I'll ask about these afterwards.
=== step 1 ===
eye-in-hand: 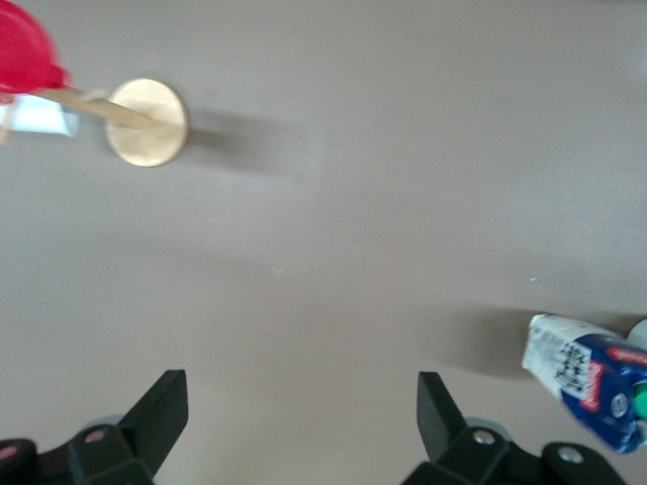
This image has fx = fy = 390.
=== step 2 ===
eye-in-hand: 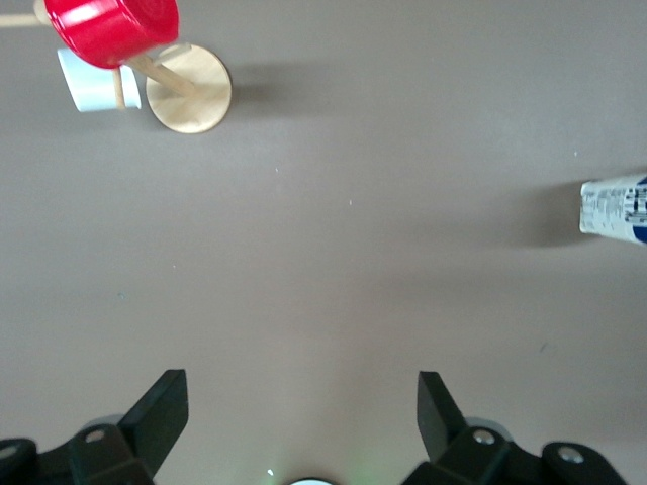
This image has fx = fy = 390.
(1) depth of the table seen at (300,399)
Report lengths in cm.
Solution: 66.8 centimetres.
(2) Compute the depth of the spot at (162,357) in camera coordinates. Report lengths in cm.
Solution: 66.2 centimetres.
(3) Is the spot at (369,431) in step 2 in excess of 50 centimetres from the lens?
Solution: Yes.
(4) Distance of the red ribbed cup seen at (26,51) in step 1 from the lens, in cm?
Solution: 29.5 centimetres.
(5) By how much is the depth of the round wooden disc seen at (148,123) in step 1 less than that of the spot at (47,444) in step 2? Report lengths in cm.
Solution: 13.9 centimetres.
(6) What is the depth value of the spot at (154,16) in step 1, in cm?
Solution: 55.7 centimetres.
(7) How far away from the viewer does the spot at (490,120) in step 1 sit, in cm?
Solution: 50.0 centimetres.
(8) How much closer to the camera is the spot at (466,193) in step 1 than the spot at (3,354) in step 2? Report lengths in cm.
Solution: 15.7 centimetres.
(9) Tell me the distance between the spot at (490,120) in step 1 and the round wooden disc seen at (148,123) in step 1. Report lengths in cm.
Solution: 47.2 centimetres.
